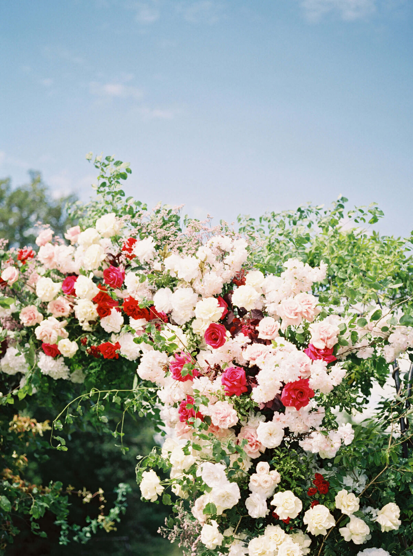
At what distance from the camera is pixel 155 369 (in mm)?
2418

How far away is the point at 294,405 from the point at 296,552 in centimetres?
60

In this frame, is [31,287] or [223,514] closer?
[223,514]

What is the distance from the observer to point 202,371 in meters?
2.30

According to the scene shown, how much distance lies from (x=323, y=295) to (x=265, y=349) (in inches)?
16.2

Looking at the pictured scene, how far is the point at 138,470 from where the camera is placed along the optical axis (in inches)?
90.1

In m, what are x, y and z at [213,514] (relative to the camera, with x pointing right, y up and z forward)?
(0.03, -1.01, 2.08)

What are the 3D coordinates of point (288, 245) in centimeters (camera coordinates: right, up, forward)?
(55, 22, 328)

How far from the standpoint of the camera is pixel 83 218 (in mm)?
4133

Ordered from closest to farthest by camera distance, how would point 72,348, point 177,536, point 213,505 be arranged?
point 213,505 → point 177,536 → point 72,348

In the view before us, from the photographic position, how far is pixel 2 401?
327 centimetres

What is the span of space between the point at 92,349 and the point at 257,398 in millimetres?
1338

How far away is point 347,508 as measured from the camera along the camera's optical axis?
211 cm

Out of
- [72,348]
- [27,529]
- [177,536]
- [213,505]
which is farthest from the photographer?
[27,529]

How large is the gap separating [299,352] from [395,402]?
41.2 inches

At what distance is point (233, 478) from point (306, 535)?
39cm

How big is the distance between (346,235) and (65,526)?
16.8 ft

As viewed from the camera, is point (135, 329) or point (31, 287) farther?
point (31, 287)

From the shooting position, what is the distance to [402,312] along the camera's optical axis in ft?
9.46

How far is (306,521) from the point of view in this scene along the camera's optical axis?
6.81 feet

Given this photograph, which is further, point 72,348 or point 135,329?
point 72,348

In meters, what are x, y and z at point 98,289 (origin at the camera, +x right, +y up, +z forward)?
(-0.66, -0.07, 2.98)

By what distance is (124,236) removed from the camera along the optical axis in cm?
321
